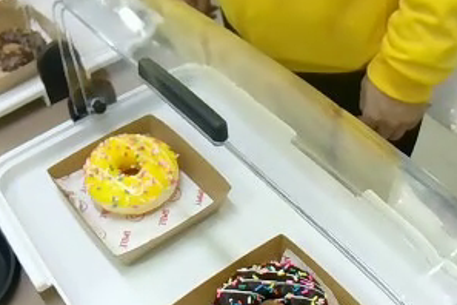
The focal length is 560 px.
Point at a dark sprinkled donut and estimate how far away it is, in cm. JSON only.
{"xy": [279, 285], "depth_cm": 45.7}
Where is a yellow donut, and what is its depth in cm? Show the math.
Position in the image: (131, 170)
Edges: (85, 174), (179, 174)
Size in the image = 179 - 85 = 94 px
Physical size ≈ 9.5 cm
Depth = focal length · physical size / size in the image = 560 · 9.5 / 94 = 56.6 cm
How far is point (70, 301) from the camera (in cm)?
50.7
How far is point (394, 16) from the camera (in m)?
0.551
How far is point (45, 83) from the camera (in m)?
0.664
